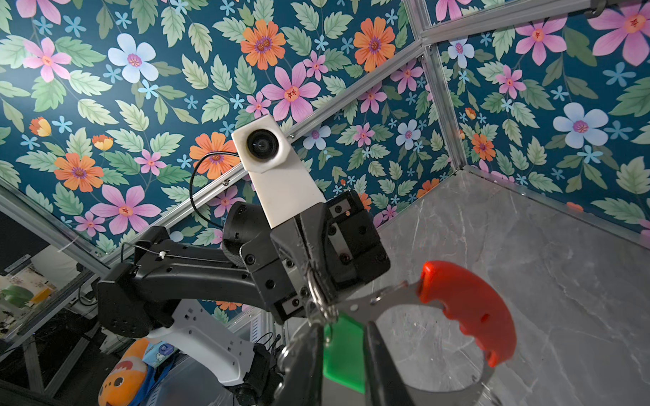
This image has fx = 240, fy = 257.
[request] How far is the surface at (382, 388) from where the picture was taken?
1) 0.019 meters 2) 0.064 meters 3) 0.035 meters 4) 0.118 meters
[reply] 2
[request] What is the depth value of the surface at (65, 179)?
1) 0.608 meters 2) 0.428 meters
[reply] 1
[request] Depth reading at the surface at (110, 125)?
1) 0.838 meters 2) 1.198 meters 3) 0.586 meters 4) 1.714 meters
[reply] 3
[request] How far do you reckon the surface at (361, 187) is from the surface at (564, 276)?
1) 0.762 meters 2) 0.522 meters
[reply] 2
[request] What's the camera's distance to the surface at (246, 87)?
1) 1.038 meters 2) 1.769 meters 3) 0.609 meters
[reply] 3
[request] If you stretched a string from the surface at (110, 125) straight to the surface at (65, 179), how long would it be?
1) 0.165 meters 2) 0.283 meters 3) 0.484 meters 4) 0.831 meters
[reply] 1
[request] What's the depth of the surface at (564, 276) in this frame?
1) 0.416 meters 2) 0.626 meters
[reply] 1
